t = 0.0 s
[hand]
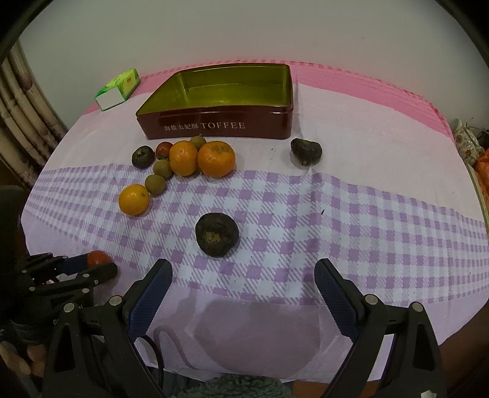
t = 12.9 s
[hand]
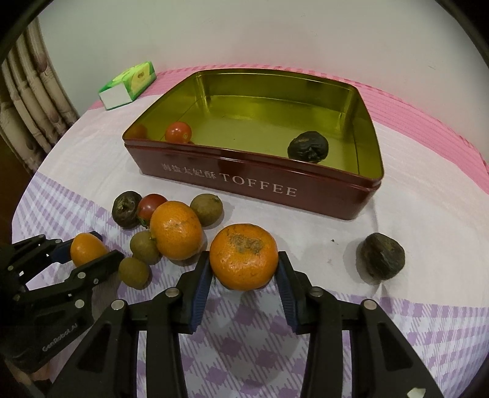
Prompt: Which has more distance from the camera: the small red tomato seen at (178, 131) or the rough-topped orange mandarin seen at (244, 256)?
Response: The small red tomato.

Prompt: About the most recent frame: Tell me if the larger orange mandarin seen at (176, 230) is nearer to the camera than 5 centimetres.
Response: No.

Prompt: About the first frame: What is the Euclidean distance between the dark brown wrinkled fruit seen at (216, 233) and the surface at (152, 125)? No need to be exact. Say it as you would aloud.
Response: Twenty centimetres.

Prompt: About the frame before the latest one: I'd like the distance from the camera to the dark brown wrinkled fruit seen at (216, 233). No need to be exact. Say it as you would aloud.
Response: Sixteen centimetres.

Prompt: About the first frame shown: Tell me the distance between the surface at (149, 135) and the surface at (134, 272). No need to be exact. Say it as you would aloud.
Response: Twenty-one centimetres.

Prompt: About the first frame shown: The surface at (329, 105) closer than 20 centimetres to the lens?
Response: No.

